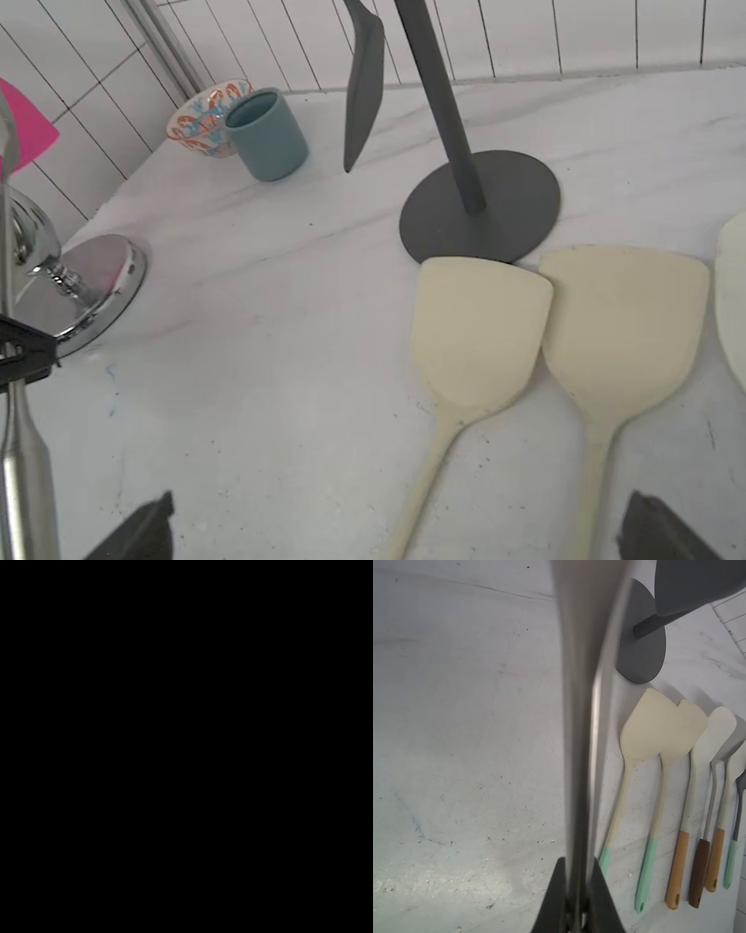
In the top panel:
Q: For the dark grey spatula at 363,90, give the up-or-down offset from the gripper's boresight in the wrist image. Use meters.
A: 0.007 m up
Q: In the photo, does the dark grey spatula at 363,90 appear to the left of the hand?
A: yes
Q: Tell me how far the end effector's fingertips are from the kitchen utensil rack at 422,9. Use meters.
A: approximately 0.304 m
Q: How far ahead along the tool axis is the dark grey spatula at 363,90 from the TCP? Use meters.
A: approximately 0.309 m
